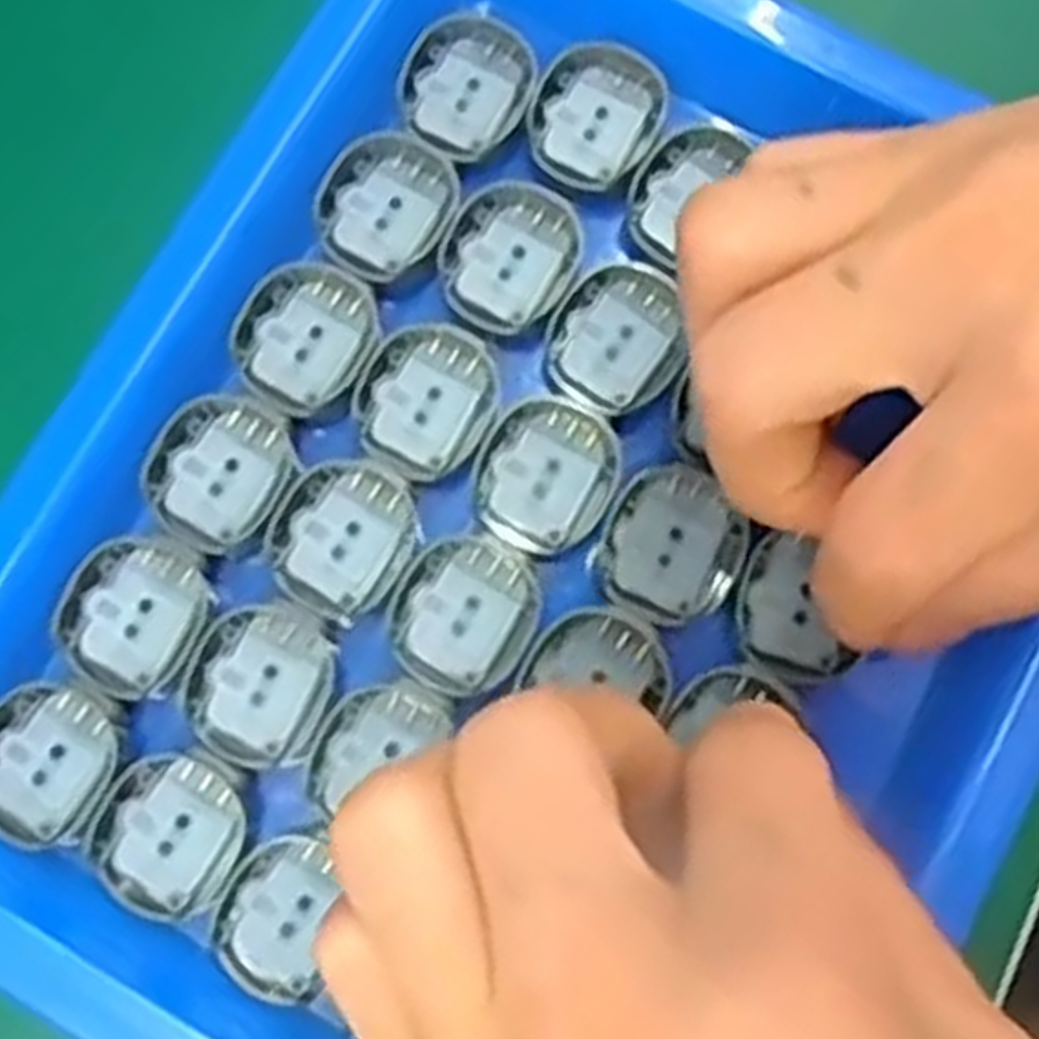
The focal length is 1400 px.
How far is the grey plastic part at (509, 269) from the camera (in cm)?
26.8
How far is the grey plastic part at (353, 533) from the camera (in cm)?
25.6
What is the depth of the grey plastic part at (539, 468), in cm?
25.8
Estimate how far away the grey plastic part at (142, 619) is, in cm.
25.3
